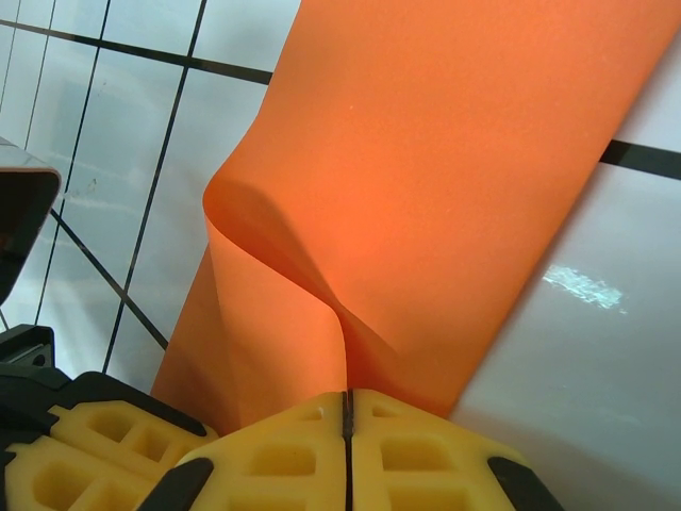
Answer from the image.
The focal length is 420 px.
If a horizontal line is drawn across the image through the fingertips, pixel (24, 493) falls below it.
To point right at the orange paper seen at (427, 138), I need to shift 1.7 cm to the right and 5.5 cm up.
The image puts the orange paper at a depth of 9.0 cm.
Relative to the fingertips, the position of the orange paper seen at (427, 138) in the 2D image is higher.
